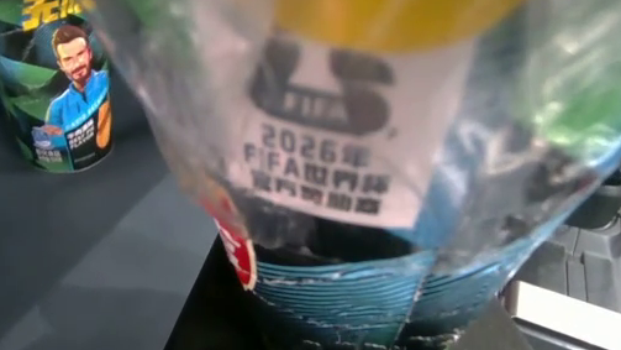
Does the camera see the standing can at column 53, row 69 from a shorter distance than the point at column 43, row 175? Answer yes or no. yes
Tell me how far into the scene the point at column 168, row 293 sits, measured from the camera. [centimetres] 25.7 centimetres
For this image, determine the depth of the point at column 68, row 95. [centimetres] 26.8 centimetres
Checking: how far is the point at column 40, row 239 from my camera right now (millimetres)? 259 millimetres
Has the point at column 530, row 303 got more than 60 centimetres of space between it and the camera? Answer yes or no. no
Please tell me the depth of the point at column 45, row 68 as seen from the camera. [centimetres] 24.9 centimetres
